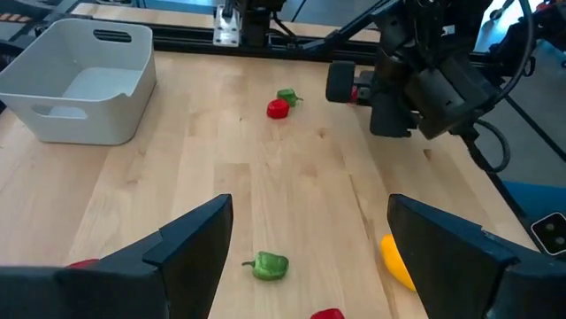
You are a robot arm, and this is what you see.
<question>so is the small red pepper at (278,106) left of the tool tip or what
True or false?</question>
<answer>true</answer>
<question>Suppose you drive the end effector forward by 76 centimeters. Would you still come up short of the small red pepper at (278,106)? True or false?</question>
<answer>false</answer>
